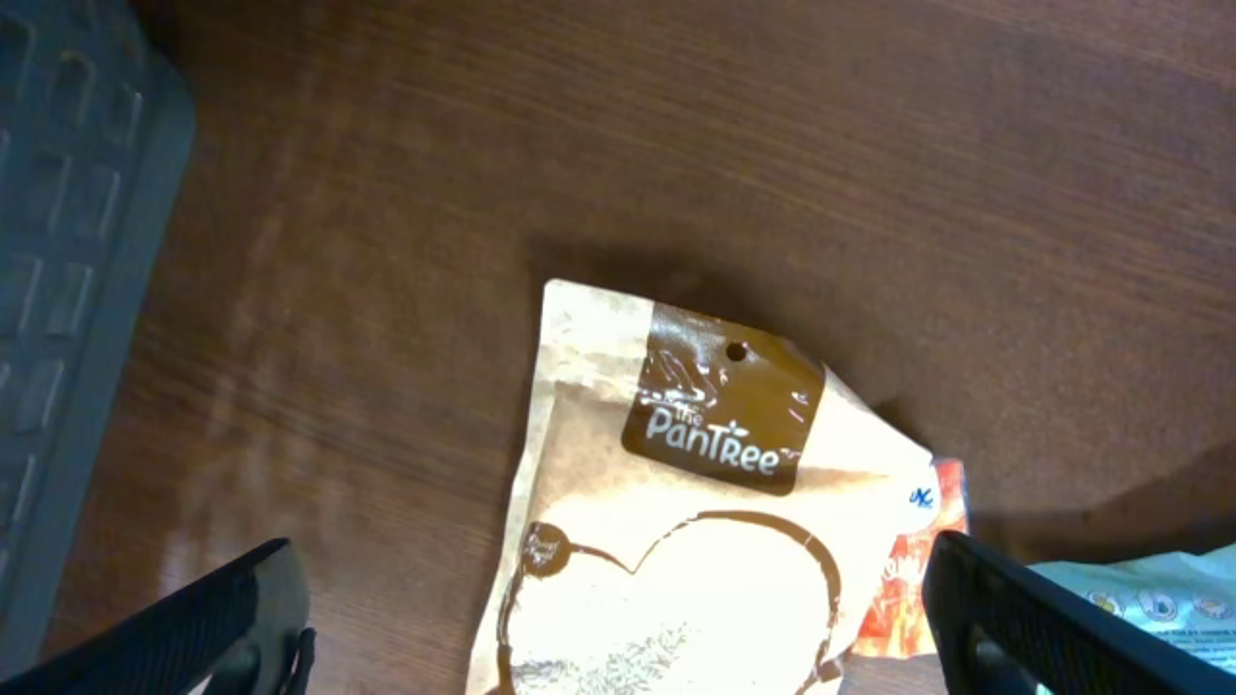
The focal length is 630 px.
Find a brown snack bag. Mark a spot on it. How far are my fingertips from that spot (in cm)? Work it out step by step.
Where the fingertips would meet: at (613, 571), depth ≈ 9.5 cm
Brown snack bag: at (709, 489), depth ≈ 24.5 cm
Ahead = object depth - fingertip depth = 24.5 - 9.5 = 15.0 cm
Right of the fingertips ≈ 3.6 cm
Down from the fingertips ≈ 2.1 cm
Total distance = sqrt(ahead^2 + right^2 + down^2) = sqrt(15.0^2 + 3.6^2 + 2.1^2) = 15.6 cm
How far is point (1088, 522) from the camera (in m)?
0.265
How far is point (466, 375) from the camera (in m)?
0.274
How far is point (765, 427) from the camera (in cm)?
24.3
